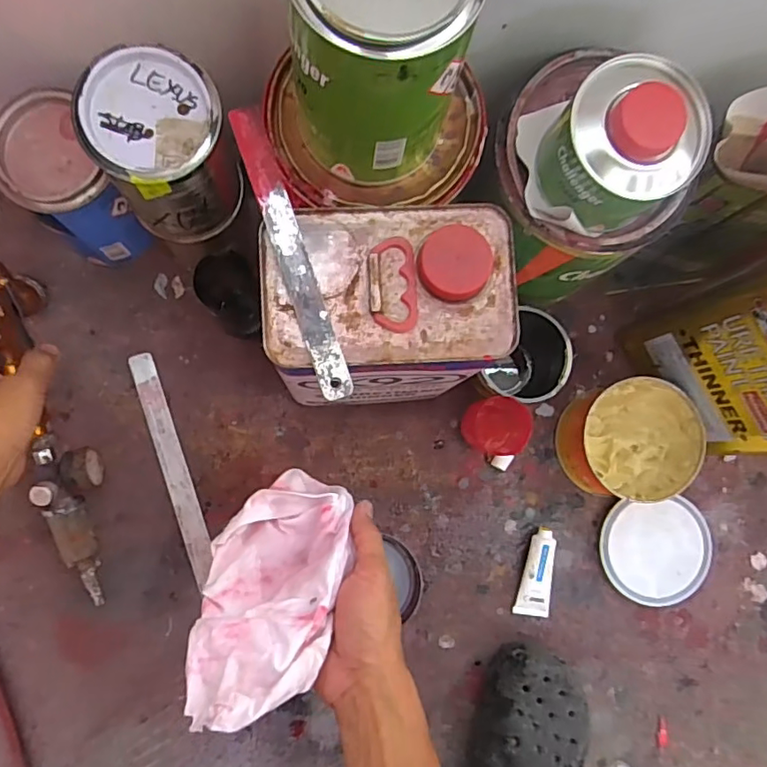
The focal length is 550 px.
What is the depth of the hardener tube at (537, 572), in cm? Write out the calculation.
Endpoints: (543, 527), (529, 617)
Actual size ≈ 9.7 cm
Apparent size = √((543 − 529)² + (617 − 527)²) = 91 px
Depth = focal length × actual size / apparent size = 550 × 9.7 / 91 = 58.6 cm
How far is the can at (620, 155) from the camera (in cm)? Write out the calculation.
Endpoints: (679, 67), (561, 226)
Actual size ≈ 14.5 cm
Apparent size = √((679 − 561)² + (226 − 67)²) = 198 px
Depth = focal length × actual size / apparent size = 550 × 14.5 / 198 = 40.3 cm
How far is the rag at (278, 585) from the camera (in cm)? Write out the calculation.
Endpoints: (296, 469), (230, 733)
Actual size ≈ 20.3 cm
Apparent size = √((296 − 230)² + (733 − 469)²) = 272 px
Depth = focal length × actual size / apparent size = 550 × 20.3 / 272 = 41.0 cm
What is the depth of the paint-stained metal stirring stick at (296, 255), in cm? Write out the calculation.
Endpoints: (241, 109), (340, 400)
Actual size ≈ 20.0 cm
Apparent size = √((340 − 241)² + (400 − 109)²) = 307 px
Depth = focal length × actual size / apparent size = 550 × 20.0 / 307 = 35.8 cm
